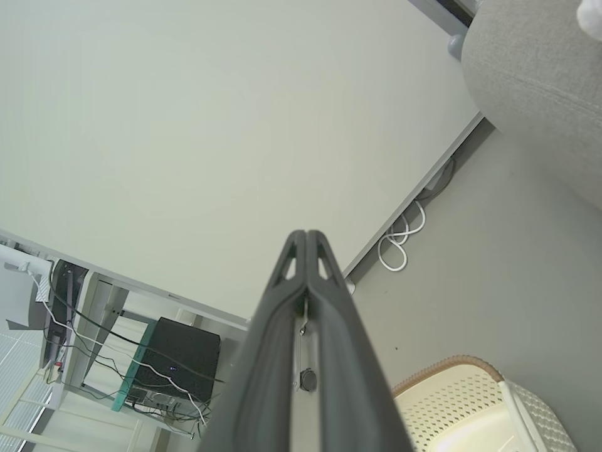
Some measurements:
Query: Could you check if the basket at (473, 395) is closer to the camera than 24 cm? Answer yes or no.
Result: no
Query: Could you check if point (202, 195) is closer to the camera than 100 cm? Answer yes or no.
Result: yes
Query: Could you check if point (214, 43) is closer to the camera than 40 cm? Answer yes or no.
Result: no
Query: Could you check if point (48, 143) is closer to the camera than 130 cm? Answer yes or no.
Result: yes
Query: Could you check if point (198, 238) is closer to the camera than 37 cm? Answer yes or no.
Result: no
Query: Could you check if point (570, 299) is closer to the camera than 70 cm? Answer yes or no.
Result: yes
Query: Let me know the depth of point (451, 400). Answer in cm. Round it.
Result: 47
